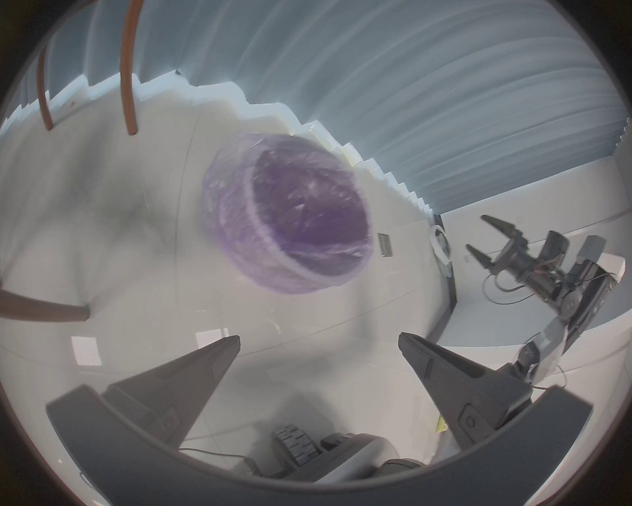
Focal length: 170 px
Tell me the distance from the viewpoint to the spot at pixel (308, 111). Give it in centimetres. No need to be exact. 51cm
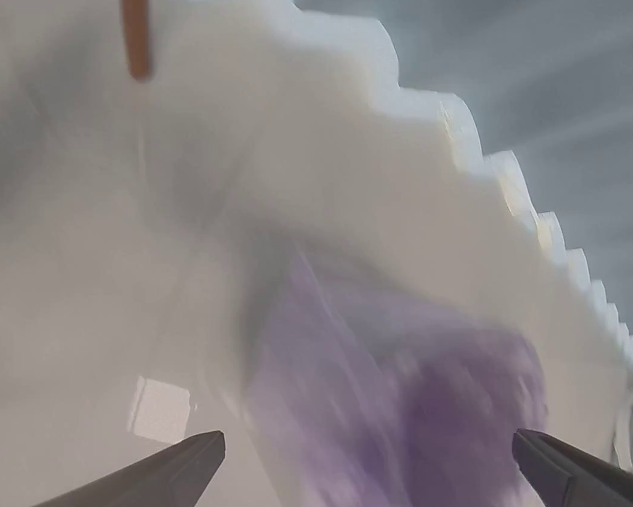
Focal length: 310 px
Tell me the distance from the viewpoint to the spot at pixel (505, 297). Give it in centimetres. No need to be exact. 62cm
